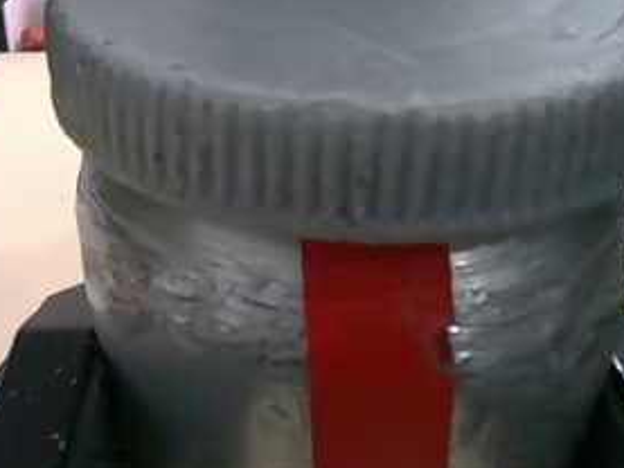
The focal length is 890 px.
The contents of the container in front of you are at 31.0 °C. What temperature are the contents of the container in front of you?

31.0 °C

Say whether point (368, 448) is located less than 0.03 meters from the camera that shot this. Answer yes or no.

No

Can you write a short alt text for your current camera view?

Close-up of a scuffed grey container with a ridged cap and a vertical red stripe.

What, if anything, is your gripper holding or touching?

A grey container with a ridged cap sits between the dark gripper parts and seems to be held by them.

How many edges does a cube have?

A cube has 12 edges.

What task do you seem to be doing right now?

Gripping or handling a capped container

